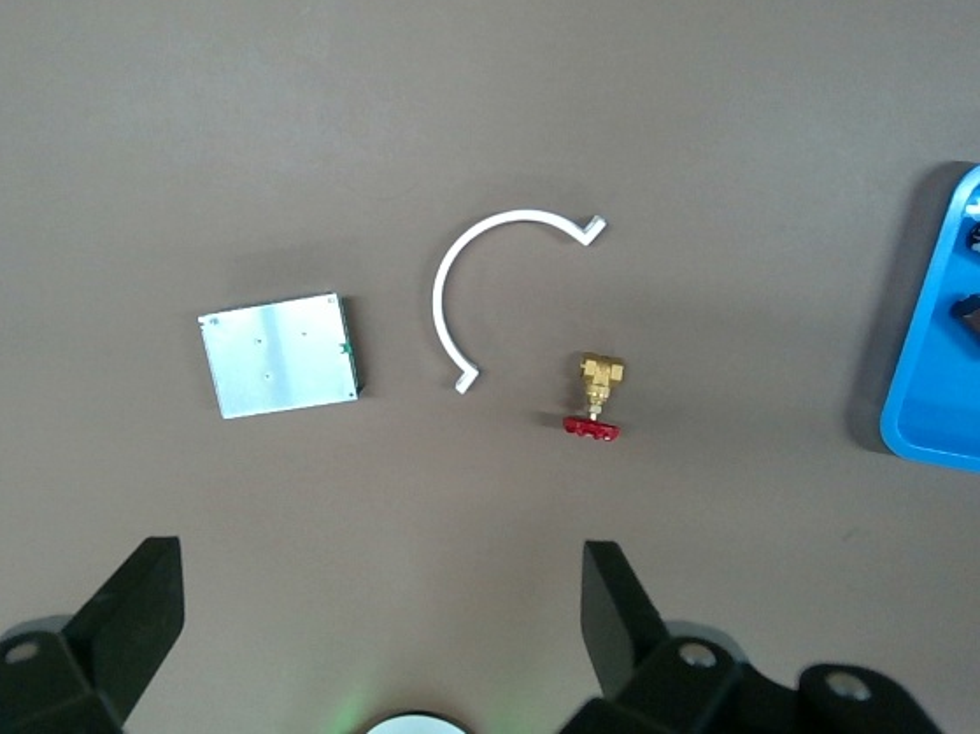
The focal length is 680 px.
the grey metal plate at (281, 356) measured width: 13.1 centimetres
